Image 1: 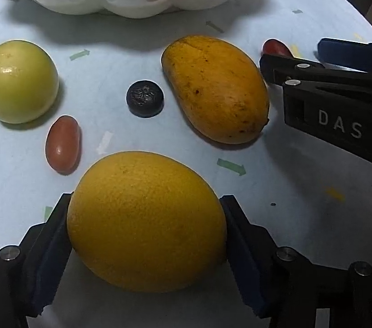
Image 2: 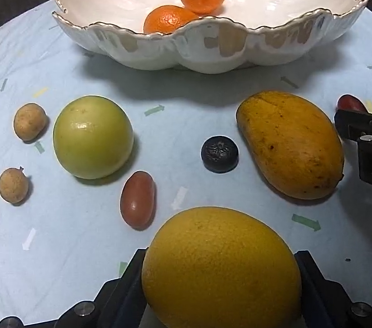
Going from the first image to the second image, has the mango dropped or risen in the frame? Dropped.
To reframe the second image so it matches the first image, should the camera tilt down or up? Down.
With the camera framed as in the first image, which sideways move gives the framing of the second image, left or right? Left.
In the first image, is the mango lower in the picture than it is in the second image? No.
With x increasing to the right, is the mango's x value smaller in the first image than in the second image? Yes.
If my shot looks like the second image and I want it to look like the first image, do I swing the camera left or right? Right.
